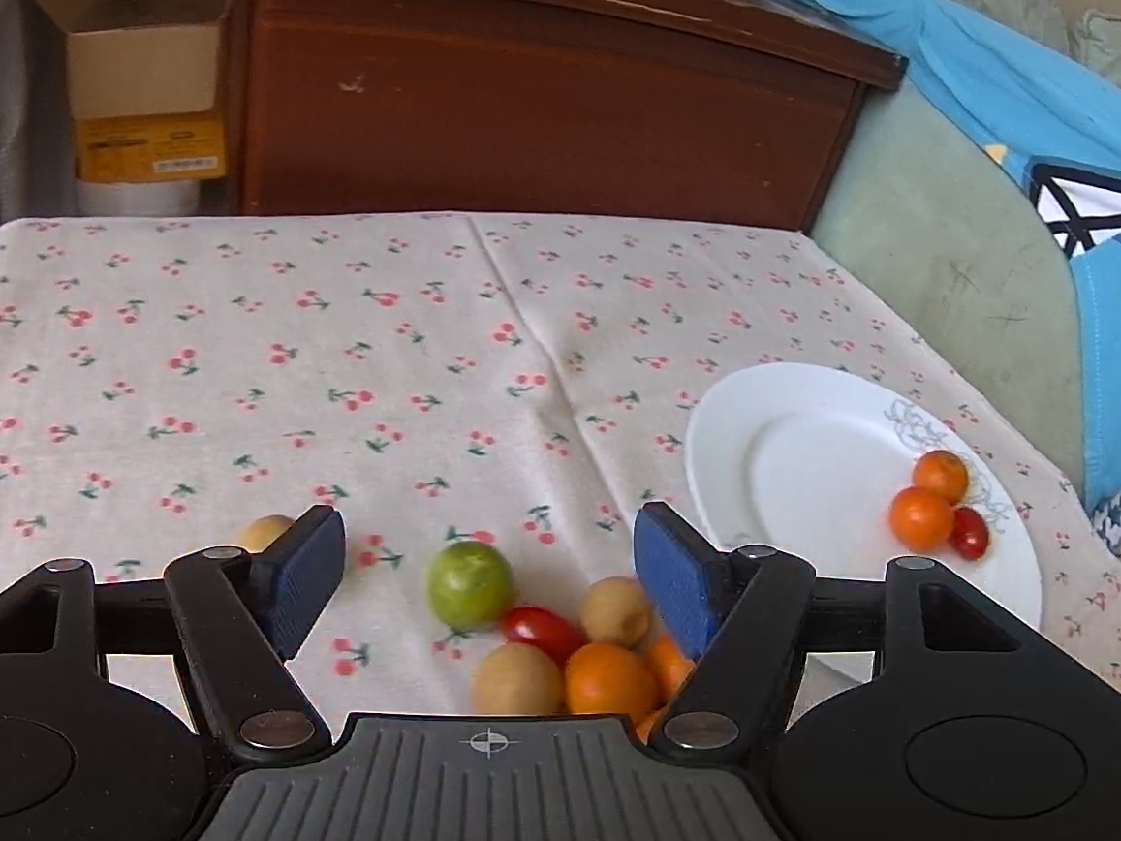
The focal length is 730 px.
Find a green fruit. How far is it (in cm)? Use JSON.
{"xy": [471, 590], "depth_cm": 21.4}
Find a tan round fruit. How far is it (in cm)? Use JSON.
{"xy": [519, 677], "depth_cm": 19.6}
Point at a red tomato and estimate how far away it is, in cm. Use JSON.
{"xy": [530, 625], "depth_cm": 21.9}
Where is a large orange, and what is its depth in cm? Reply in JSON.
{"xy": [611, 677], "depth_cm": 19.9}
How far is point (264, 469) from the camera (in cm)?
26.4
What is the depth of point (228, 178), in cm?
43.3
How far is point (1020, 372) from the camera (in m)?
0.370
